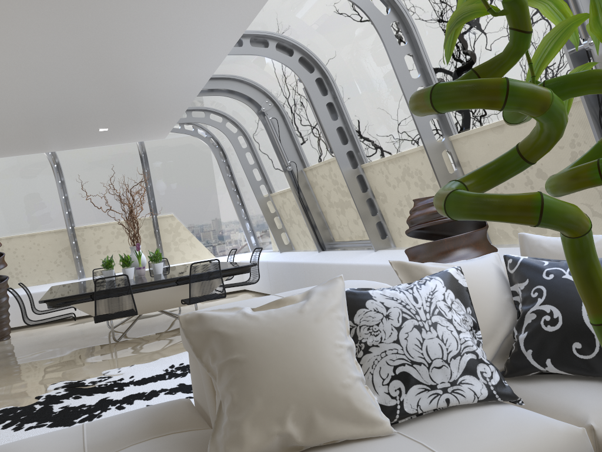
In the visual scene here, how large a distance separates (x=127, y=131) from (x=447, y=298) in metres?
6.86

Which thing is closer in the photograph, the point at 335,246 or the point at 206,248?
the point at 335,246

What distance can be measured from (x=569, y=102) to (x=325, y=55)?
5.42 meters

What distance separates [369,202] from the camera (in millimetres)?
6136

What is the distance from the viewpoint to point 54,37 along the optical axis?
4106mm

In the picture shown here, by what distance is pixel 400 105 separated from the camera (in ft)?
16.6

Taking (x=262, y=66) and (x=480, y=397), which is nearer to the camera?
(x=480, y=397)

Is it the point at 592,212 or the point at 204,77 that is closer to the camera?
the point at 592,212

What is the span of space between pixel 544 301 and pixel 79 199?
9.46m

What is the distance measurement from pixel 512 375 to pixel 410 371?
1.56 feet

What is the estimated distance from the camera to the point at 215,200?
10380 mm

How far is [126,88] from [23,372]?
330cm

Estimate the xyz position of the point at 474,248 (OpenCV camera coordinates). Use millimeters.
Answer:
(1170, 153, 3523)

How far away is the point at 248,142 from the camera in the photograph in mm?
8744

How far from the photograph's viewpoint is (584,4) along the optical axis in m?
3.02

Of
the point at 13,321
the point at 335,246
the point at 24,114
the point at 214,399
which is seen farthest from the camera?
the point at 13,321

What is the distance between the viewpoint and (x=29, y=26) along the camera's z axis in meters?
3.86

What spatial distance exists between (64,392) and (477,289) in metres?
3.91

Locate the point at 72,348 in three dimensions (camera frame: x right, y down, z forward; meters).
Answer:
(-2.98, 1.59, 6.78)

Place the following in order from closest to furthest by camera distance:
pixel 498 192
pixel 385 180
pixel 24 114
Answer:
pixel 498 192 → pixel 385 180 → pixel 24 114

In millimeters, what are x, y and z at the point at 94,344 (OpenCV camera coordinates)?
(-2696, 1545, 6801)

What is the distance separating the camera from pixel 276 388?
157 centimetres

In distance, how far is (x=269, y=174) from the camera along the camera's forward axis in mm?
8645
